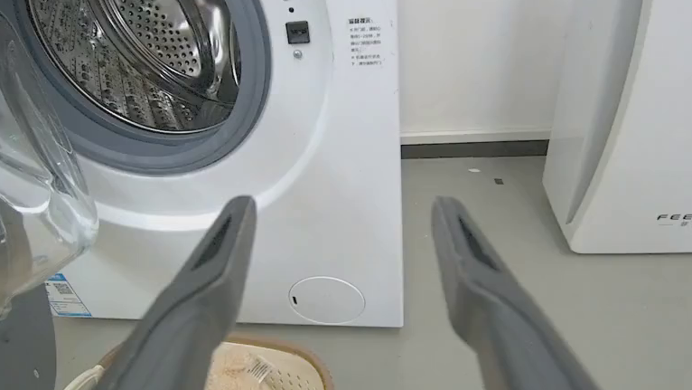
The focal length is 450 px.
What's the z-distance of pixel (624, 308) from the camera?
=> 0.717 m
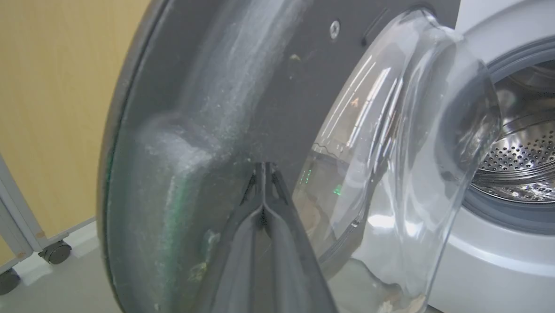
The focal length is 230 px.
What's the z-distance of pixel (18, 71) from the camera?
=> 0.455 m
